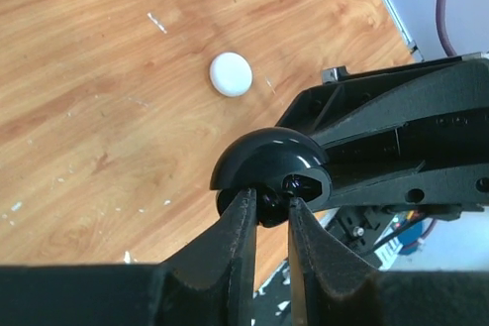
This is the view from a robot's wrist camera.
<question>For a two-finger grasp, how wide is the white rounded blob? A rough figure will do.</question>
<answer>roughly 2 inches</answer>
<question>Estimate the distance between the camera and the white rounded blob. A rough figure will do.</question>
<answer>Approximately 17 inches.</answer>
